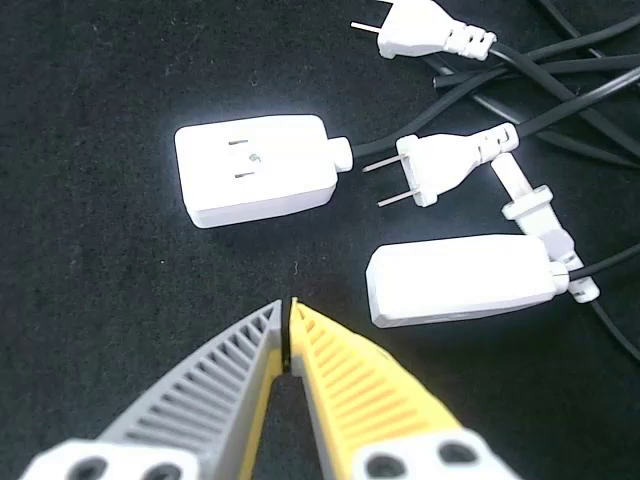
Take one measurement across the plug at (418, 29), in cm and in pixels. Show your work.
Physical span ≈ 4.8 cm
Endpoints: (357, 28), (486, 31)
Span in the image = √((486 - 357)² + (31 - 28)²) = 129 px
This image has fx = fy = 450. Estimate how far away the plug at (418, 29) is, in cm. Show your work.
Distance from the camera = focal length · physical span / span in the image = 450 · 4.8 / 129 = 16.7 cm
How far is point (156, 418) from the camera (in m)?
0.083
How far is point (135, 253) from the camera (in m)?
0.159
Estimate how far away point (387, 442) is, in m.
0.075
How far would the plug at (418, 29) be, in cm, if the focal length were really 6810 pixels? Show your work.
Distance from the camera = focal length · physical span / span in the image = 6810 · 4.8 / 129 = 253.4 cm
